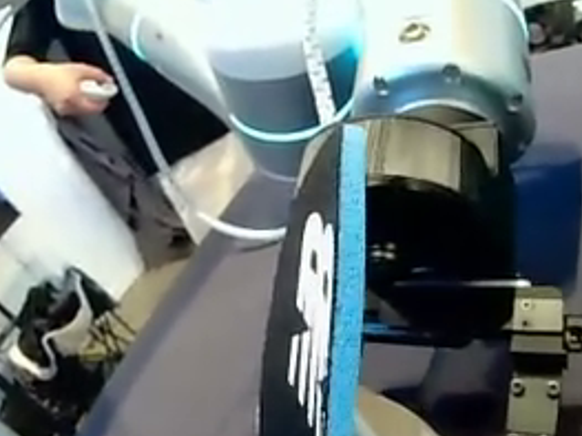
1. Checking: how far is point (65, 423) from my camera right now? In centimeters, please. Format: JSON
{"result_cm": 203.0}
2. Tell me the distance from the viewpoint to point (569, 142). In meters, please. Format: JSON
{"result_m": 0.358}
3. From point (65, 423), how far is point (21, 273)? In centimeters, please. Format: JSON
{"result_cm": 104.3}
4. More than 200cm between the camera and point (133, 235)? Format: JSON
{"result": true}
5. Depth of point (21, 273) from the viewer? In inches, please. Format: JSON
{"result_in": 101.2}
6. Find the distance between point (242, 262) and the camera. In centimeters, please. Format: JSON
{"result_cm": 51.4}
